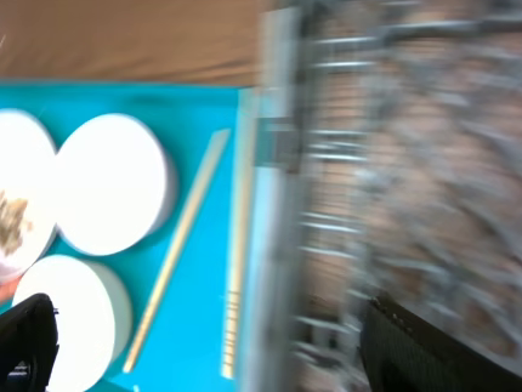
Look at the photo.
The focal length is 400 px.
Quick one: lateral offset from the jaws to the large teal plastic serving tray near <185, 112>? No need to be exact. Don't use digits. Two centimetres left
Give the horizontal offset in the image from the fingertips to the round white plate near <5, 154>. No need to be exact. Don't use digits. Twenty-four centimetres left
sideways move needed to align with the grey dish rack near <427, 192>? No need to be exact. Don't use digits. Fifteen centimetres right
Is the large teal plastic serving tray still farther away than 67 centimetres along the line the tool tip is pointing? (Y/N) N
